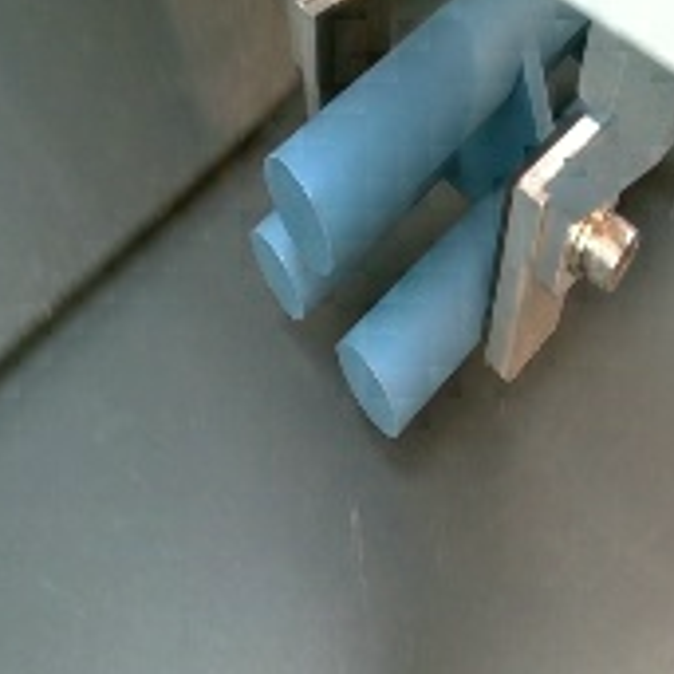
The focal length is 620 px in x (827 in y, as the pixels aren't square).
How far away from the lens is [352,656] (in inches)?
5.24

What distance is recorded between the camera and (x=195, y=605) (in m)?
0.141

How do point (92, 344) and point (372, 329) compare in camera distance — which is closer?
point (372, 329)

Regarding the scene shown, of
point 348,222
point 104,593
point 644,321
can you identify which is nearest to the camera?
point 348,222

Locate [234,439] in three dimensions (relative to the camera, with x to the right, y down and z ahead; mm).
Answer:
(-26, 20, 158)

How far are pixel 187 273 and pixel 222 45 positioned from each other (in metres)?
0.053

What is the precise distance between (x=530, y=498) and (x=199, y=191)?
0.395 ft

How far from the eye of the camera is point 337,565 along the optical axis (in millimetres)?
142

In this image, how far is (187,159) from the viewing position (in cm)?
18.6

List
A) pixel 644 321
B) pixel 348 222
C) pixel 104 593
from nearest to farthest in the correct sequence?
pixel 348 222 → pixel 104 593 → pixel 644 321

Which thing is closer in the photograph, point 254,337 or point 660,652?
point 660,652

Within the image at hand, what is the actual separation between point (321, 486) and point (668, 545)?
0.083 m

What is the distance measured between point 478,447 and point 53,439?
0.108 metres

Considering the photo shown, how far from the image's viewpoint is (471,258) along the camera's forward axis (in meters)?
0.135

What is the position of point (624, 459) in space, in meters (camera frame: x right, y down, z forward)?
(0.072, 0.023, 0.148)

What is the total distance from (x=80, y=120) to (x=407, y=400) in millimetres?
108

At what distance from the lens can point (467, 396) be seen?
0.159 metres

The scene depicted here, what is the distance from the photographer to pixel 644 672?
0.126 m

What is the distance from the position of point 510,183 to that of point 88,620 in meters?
0.115

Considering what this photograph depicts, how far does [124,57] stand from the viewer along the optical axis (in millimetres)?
176

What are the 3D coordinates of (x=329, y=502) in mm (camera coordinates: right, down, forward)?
(-2, 30, 149)

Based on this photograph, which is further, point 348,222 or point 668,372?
point 668,372

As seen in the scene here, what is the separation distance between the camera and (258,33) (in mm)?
195
